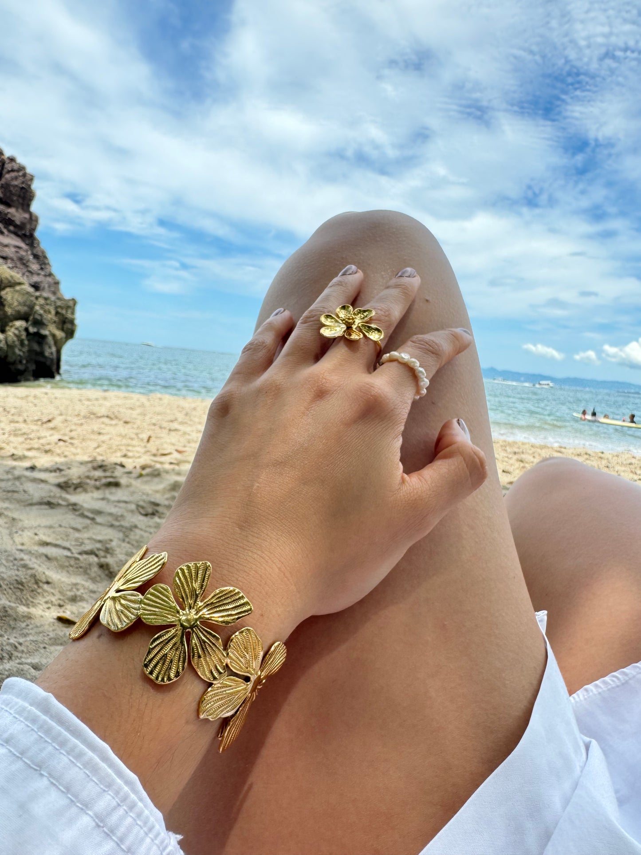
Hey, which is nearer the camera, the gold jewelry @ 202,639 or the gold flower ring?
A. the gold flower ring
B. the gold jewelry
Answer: B. the gold jewelry
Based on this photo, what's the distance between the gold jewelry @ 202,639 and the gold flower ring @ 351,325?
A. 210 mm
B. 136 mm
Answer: B. 136 mm
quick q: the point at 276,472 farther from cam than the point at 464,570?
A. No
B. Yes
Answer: A. No
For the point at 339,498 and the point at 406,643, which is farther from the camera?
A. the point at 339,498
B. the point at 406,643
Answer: B. the point at 406,643
